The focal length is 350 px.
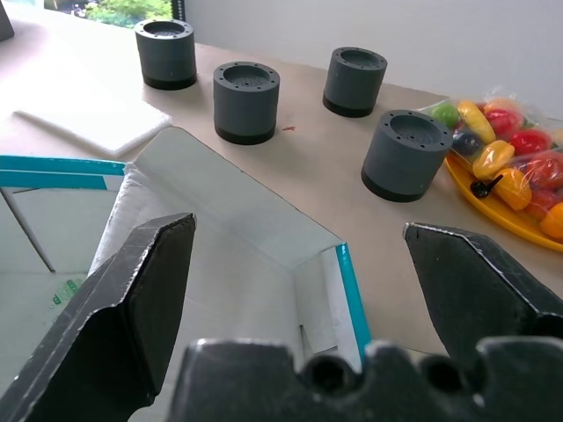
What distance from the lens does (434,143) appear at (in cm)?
34.8

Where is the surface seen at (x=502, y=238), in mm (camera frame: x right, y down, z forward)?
(233, 29, 358)

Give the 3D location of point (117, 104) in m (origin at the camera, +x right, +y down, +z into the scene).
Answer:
(-0.213, -0.141, 0.454)

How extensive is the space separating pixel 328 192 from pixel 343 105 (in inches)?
7.32

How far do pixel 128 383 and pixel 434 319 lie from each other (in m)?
0.071

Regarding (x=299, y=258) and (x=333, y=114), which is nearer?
(x=299, y=258)

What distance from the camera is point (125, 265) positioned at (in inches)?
2.53

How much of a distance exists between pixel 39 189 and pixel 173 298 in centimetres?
16.2

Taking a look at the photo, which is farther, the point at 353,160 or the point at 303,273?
the point at 353,160

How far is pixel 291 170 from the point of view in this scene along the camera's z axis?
0.408 metres

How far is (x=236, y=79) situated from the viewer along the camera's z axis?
1.437 feet

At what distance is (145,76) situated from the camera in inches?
19.80

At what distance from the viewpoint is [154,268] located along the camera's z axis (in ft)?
0.220

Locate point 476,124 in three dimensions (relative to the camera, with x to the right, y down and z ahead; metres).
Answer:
(0.237, -0.104, 0.414)

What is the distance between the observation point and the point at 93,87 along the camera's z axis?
0.480 m

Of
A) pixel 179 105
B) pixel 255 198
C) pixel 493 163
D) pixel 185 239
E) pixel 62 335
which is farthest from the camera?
pixel 179 105

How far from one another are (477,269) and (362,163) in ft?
1.236

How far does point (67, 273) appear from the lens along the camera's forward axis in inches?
9.46

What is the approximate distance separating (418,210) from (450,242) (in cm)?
31.9

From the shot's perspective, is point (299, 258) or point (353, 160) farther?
point (353, 160)

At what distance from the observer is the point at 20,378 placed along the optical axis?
50mm

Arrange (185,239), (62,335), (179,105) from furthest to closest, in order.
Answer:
(179,105) → (185,239) → (62,335)

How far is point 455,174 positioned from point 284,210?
0.879 feet
